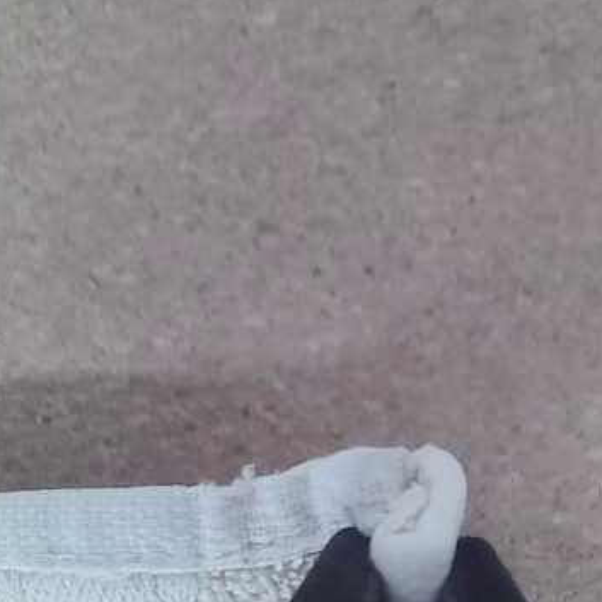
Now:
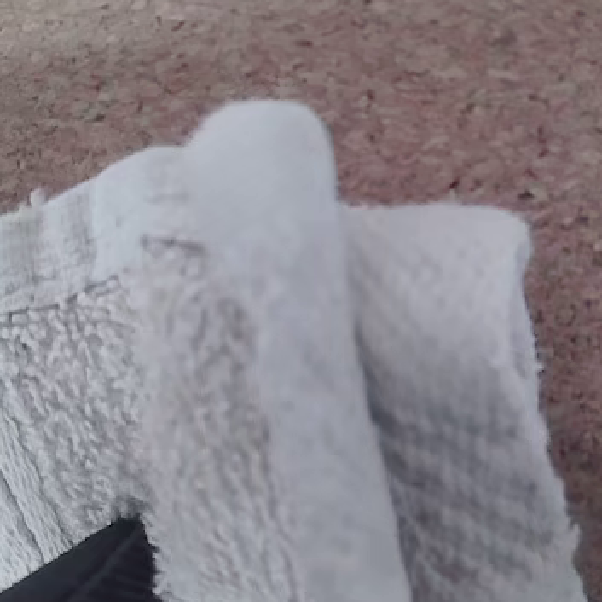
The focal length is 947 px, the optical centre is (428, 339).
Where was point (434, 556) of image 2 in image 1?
out of view
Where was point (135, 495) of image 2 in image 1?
out of view
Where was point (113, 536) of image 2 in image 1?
on the gripper
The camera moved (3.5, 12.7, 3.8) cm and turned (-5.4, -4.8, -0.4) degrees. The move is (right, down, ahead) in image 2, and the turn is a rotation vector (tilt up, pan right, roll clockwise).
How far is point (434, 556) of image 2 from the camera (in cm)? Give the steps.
Same point in image 1: out of view, so can't triangulate
Depth ≈ 9.2 cm
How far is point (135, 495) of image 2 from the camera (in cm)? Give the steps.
Same point in image 1: out of view, so can't triangulate
Depth ≈ 9.3 cm
